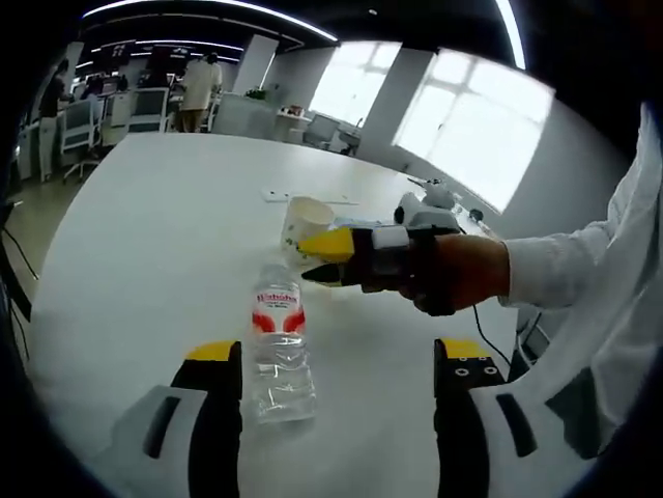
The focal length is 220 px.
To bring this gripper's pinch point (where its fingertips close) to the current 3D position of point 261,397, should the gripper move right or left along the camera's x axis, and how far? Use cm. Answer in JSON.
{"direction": "left", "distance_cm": 5.6}

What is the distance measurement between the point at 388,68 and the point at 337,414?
3814 mm

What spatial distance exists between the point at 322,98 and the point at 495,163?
3.480 m

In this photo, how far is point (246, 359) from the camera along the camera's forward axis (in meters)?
0.174

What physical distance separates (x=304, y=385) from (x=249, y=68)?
244.04 inches

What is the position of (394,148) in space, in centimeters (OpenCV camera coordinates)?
(76.8, -135.0, 273.1)

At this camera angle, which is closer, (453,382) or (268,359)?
(453,382)

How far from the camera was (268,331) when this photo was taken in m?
0.155

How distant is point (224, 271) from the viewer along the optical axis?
0.809 feet

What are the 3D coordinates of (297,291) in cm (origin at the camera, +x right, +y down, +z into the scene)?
(-3.9, 4.3, 20.6)

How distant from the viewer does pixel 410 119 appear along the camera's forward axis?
2516mm

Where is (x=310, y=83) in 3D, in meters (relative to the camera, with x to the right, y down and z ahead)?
(-0.629, -3.638, 3.847)

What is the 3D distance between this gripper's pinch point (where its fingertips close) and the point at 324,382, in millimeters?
104

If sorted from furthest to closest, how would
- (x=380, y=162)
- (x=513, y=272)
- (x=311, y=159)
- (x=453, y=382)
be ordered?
(x=380, y=162) → (x=311, y=159) → (x=513, y=272) → (x=453, y=382)

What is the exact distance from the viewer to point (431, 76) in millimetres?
2114

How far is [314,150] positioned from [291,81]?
5042mm

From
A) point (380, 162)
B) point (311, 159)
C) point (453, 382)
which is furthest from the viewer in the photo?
point (380, 162)

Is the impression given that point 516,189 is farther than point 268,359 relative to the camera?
Yes

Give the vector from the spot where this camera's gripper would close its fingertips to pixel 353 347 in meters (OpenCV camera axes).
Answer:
(0.020, 0.066, 0.111)

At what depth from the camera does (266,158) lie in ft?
2.181

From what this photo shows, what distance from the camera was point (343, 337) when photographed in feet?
0.792

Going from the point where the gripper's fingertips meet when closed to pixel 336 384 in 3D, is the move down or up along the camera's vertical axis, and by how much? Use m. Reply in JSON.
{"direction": "down", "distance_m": 0.088}

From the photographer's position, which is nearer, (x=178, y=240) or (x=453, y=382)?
(x=453, y=382)

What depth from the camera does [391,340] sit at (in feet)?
0.859

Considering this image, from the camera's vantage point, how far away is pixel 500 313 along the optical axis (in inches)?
17.41

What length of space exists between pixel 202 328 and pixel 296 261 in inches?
6.54

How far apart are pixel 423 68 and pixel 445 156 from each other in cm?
139.0
